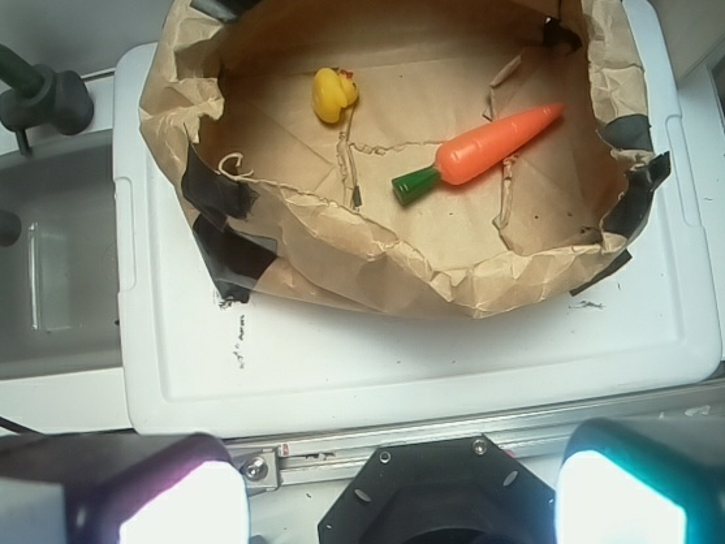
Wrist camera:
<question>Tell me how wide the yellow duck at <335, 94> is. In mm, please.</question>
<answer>30 millimeters</answer>
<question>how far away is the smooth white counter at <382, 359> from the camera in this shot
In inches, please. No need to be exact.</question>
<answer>11 inches</answer>
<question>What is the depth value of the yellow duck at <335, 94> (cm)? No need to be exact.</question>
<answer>27 centimeters</answer>
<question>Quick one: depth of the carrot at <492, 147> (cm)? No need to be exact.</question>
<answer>28 centimeters</answer>
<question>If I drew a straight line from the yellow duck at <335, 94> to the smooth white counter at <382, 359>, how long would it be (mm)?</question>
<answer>176 millimeters</answer>
